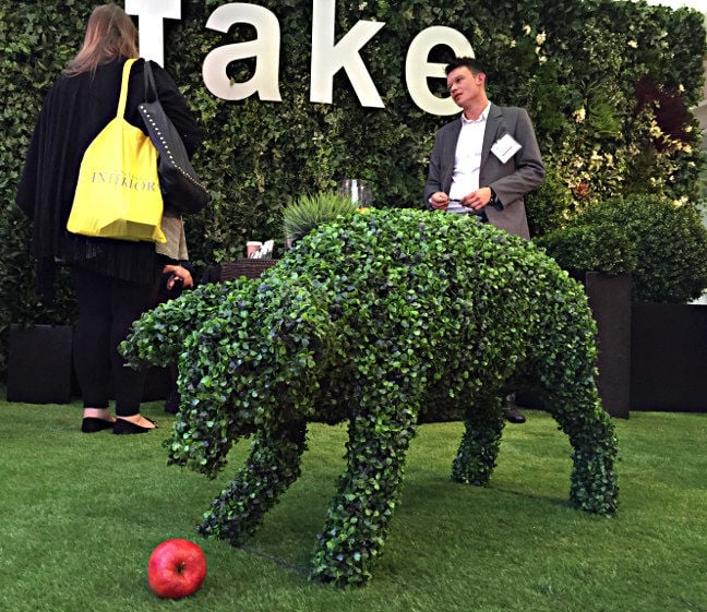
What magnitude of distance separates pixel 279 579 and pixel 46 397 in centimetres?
362

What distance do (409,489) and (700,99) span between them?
5759 mm

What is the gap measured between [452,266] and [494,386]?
451 mm

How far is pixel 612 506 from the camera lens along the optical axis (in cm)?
284

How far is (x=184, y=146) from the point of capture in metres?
4.22

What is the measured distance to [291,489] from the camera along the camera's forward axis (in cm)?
311

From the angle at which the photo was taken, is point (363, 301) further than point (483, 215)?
No

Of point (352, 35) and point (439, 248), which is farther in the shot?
point (352, 35)

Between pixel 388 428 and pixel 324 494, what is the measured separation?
3.33ft

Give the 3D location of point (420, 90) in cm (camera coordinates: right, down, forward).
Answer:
(54, -174, 617)

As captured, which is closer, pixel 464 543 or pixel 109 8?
pixel 464 543

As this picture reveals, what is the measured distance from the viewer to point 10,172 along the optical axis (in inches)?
225

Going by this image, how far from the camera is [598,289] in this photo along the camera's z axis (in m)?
5.09

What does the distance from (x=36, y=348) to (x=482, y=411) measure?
3.44 meters

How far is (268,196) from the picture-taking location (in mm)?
6023

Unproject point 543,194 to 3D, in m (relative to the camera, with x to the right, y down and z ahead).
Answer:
(1.51, -0.88, 6.06)

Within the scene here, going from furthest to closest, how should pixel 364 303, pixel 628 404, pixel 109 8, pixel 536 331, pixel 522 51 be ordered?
pixel 522 51
pixel 628 404
pixel 109 8
pixel 536 331
pixel 364 303

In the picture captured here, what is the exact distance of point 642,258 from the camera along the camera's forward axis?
5.68 metres

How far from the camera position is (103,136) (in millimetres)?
3936

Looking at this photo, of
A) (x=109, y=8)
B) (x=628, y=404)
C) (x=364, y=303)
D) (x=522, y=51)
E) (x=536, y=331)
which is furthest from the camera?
(x=522, y=51)

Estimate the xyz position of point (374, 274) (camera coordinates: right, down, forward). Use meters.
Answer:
(0.06, -0.09, 2.24)

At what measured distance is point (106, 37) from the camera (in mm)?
4121

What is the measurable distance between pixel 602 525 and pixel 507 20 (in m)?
4.90
